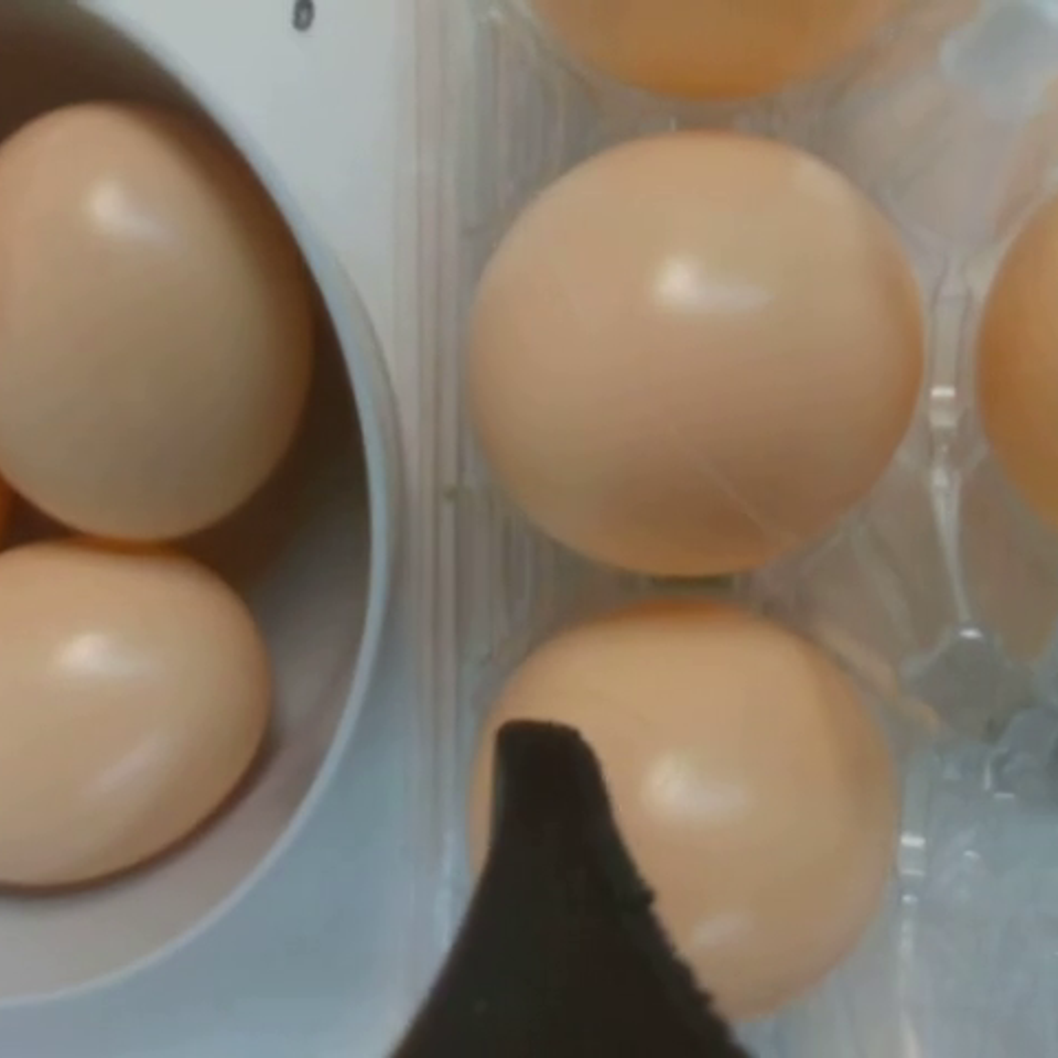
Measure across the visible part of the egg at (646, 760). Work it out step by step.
Actual size ≈ 4.5 cm
Opposite edges: (507, 682), (883, 895)
Apparent size = √((883 - 507)² + (895 - 682)²) = 432 px
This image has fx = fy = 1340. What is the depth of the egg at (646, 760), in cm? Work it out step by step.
Depth = focal length · actual size / apparent size = 1340 · 4.5 / 432 = 14.0 cm
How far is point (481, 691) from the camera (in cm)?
19.7
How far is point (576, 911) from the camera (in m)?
0.080
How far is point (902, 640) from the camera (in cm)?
17.2
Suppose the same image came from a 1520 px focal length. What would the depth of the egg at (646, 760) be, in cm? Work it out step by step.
Depth = focal length · actual size / apparent size = 1520 · 4.5 / 432 = 15.8 cm
